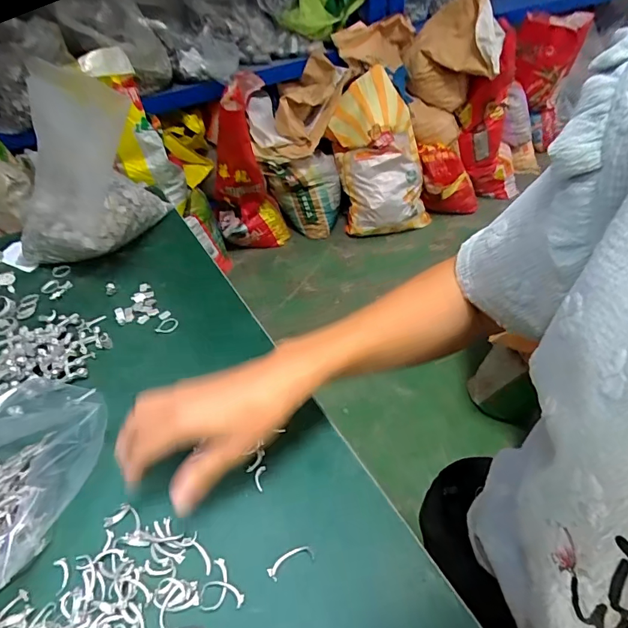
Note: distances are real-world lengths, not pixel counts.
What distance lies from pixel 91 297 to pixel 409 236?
150.1cm

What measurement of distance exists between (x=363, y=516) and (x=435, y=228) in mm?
1681

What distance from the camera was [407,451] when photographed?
102.2 centimetres

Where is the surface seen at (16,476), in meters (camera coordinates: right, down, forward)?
(-0.220, 0.120, 0.323)

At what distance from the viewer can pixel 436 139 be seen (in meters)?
1.801

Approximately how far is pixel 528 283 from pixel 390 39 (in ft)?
6.328

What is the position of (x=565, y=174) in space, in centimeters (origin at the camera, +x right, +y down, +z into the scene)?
(13.8, -7.7, 24.1)

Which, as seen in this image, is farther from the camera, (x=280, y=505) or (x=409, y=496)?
(x=409, y=496)

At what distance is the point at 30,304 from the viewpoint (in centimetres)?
50.4

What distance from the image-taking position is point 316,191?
5.849 ft

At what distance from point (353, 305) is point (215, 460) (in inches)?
49.96

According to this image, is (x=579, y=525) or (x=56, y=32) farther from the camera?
(x=56, y=32)

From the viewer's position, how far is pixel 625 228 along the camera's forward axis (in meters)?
0.201

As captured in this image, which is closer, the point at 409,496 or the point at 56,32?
the point at 409,496

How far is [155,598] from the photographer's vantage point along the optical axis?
29.0 centimetres

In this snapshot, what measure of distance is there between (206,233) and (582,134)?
1.483 metres

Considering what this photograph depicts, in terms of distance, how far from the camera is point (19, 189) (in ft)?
3.713

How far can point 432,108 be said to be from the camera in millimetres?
1764

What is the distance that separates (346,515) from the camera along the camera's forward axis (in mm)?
320

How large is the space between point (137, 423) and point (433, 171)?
1.741 metres

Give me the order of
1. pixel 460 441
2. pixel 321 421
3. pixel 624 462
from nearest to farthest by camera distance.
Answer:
pixel 624 462 → pixel 321 421 → pixel 460 441

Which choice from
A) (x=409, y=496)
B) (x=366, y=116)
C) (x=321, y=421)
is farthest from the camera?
(x=366, y=116)

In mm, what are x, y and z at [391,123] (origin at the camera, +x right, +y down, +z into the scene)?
(304, -739, 1709)
